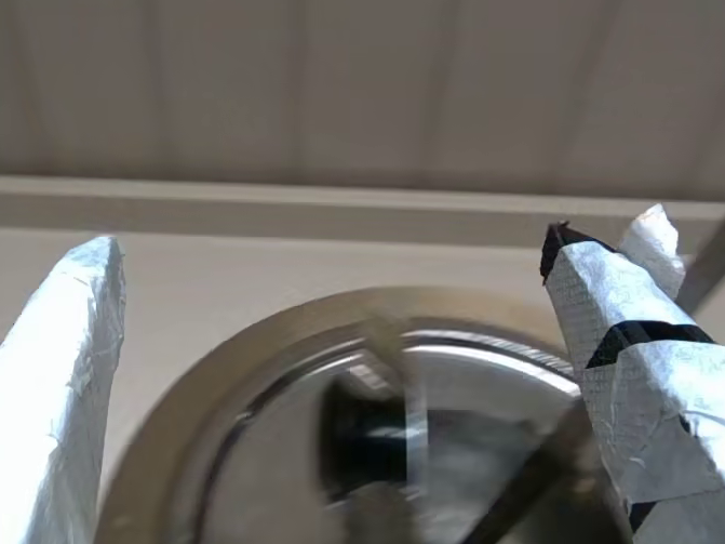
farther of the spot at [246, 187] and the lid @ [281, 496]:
spot at [246, 187]
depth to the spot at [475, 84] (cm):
36
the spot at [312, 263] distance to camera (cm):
39
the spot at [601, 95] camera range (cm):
37
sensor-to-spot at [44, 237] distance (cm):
38
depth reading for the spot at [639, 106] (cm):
37
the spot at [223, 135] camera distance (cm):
38
